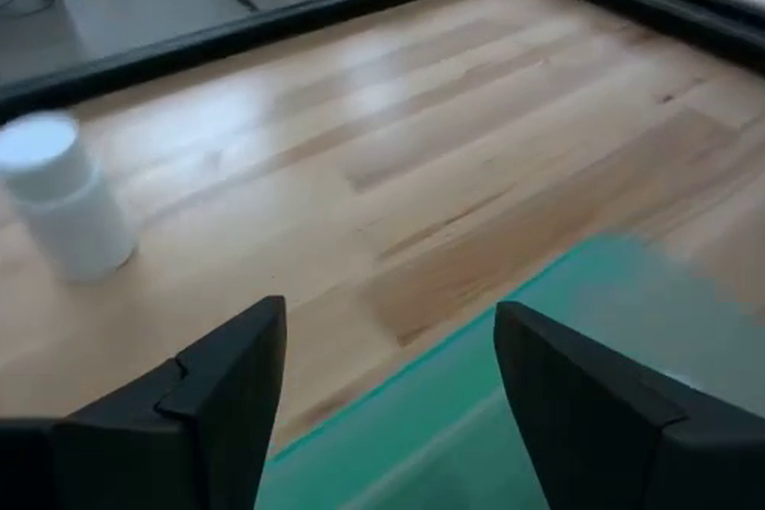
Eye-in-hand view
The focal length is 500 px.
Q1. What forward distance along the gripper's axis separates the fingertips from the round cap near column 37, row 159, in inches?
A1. roughly 4.0 in

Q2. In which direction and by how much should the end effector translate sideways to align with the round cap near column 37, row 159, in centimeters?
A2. 13.8 cm left

